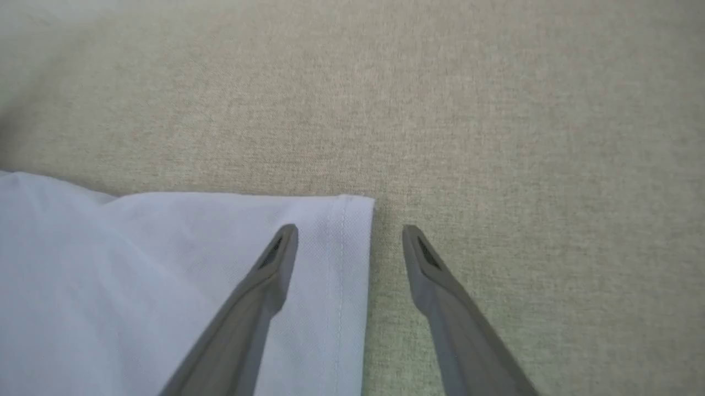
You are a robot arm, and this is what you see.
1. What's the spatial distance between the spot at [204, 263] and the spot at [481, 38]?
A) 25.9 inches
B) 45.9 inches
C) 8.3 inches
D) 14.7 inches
C
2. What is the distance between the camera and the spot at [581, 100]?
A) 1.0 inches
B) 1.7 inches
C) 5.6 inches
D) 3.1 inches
C
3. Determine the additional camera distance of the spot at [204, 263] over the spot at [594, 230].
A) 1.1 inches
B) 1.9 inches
A
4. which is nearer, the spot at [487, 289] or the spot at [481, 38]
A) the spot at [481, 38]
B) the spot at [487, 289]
B
